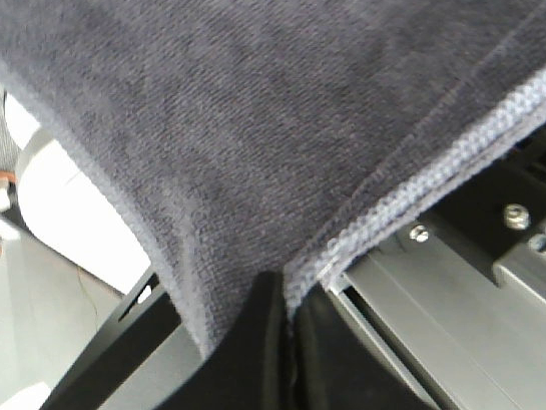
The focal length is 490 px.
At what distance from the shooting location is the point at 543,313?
21.8 centimetres

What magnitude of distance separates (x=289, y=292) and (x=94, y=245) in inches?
15.89

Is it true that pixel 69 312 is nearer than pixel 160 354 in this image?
No

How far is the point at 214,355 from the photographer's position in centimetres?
8.3

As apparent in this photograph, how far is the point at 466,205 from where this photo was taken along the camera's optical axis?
0.774ft

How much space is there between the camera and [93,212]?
0.44 meters

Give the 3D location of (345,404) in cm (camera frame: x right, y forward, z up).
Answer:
(1.0, 6.9, -2.7)

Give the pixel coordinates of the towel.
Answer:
[264,92]

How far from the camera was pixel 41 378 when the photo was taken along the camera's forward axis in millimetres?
774

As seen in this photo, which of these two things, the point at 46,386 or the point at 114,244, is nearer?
the point at 114,244

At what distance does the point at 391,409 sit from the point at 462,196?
0.19m

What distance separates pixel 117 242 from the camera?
478mm

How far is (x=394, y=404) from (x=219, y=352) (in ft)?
0.10

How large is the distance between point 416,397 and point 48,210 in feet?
1.37

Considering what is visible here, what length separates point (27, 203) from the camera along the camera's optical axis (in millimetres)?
425

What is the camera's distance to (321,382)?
2.95 inches

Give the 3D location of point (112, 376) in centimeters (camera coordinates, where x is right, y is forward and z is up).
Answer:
(-8.6, 27.6, -9.2)

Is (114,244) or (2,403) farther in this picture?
(2,403)
